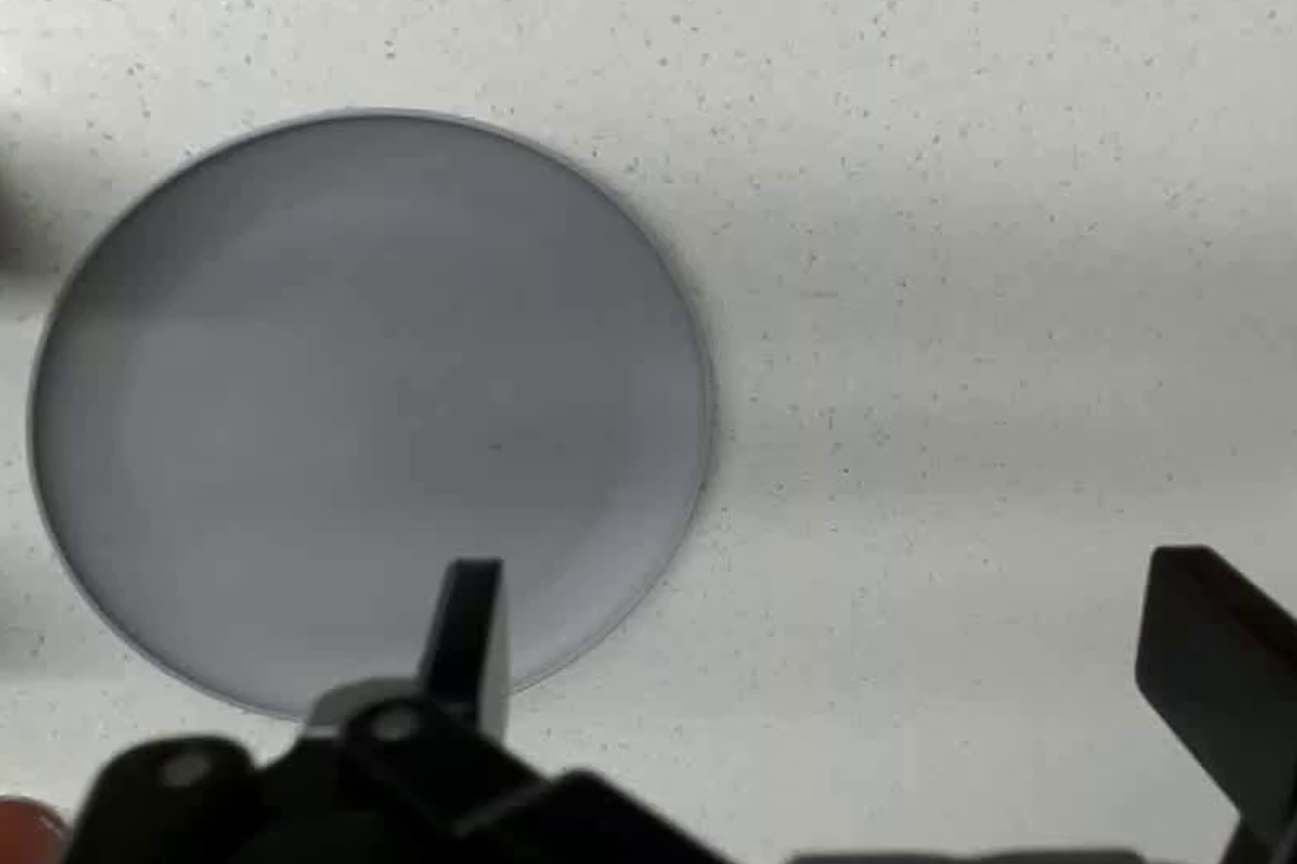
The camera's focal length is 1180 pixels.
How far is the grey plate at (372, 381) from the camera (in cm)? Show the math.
Actual span ≈ 26.3 cm
Edge pixels: (32, 451), (707, 365)
Span in the image = √((707 - 32)² + (451 - 365)²) = 680 px
Depth = focal length × actual span / span in the image = 1180 × 26.3 / 680 = 45.6 cm
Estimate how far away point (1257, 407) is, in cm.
58.5
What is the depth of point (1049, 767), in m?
0.665
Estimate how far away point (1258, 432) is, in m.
0.593
